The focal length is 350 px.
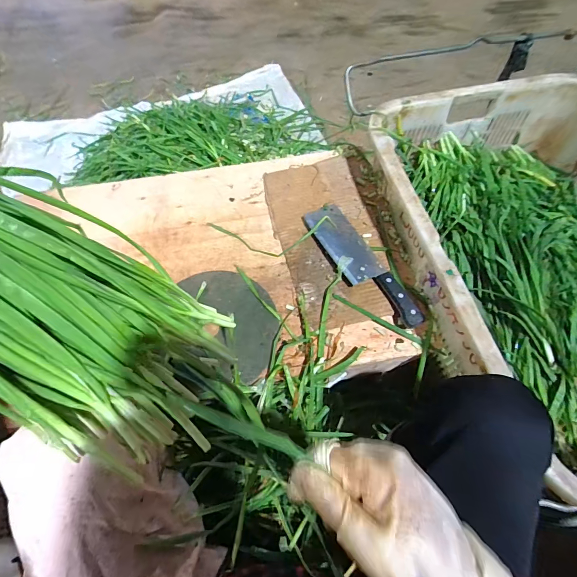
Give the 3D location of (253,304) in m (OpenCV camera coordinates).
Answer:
(-0.056, 0.026, 0.567)

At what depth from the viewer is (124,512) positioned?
1.164 ft

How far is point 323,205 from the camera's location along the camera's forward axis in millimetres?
659

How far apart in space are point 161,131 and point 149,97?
45.2 cm

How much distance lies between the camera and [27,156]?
1.052 meters

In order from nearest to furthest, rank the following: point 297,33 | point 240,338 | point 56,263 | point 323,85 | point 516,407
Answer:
point 56,263
point 516,407
point 240,338
point 323,85
point 297,33

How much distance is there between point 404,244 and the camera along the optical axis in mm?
610

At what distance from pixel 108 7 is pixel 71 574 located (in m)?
1.895

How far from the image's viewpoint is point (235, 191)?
68.8cm

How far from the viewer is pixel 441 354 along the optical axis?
1.836 ft

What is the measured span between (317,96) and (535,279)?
0.926 metres

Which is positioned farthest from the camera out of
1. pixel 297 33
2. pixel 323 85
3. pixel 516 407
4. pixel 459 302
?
pixel 297 33

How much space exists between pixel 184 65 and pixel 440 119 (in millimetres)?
1010

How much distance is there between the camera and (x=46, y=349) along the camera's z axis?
0.739 ft

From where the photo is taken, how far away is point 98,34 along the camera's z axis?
53.76 inches

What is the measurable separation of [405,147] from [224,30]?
3.576 feet

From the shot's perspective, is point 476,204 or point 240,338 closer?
point 240,338

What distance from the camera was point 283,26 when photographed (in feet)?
4.493

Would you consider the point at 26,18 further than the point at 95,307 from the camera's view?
Yes

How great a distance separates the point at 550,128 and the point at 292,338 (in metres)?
0.707

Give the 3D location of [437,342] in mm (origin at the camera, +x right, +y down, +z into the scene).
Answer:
(233, 84, 552)

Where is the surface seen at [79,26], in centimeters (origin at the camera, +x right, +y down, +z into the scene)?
(-83.2, -104.1, 140.4)

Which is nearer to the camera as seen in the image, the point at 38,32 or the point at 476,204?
the point at 476,204
